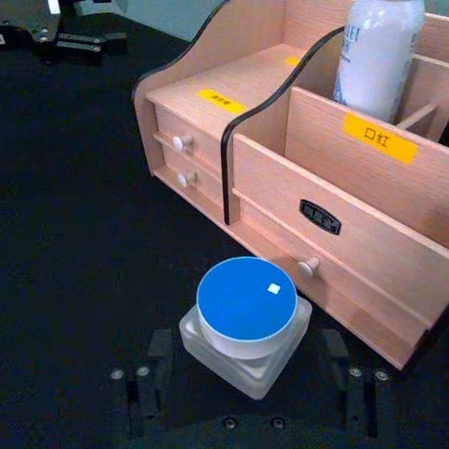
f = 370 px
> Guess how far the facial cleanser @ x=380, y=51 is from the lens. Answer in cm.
It's 21.7cm away.
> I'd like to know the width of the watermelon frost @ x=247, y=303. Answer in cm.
Roughly 6.7cm.
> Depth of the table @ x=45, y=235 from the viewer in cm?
The depth is 31.4cm.
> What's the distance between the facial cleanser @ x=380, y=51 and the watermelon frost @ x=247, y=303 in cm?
They're about 16.6cm apart.
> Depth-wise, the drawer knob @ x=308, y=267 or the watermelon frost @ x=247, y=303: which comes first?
The watermelon frost is closest.
